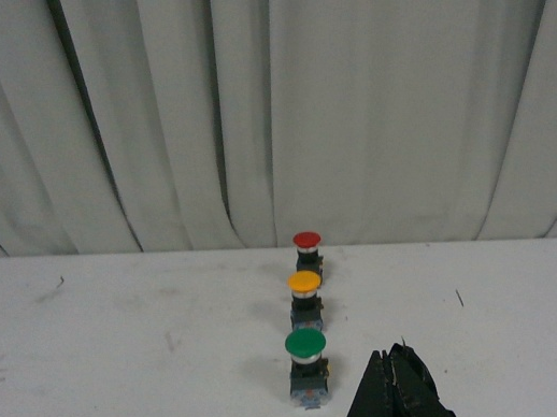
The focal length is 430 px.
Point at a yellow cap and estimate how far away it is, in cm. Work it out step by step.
Pixel: (303, 282)
Edges: (288, 282), (320, 282)
Apparent size = 320 − 288 = 32 px
Real size ≈ 3.7 cm
Distance = focal length × real size ÷ apparent size = 430 × 3.7 ÷ 32 = 49.7 cm
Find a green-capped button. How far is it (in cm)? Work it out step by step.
Pixel: (305, 343)
Edges: (288, 351), (322, 334)
Apparent size = √((322 − 288)² + (351 − 334)²) = 38 px
Real size ≈ 3.6 cm
Distance = focal length × real size ÷ apparent size = 430 × 3.6 ÷ 38 = 40.7 cm
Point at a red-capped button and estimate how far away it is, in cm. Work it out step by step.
Pixel: (308, 239)
Edges: (293, 240), (320, 240)
Apparent size = 320 − 293 = 27 px
Real size ≈ 3.8 cm
Distance = focal length × real size ÷ apparent size = 430 × 3.8 ÷ 27 = 60.5 cm
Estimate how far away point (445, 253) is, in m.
0.689
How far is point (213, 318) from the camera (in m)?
0.566
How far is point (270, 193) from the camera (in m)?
0.656
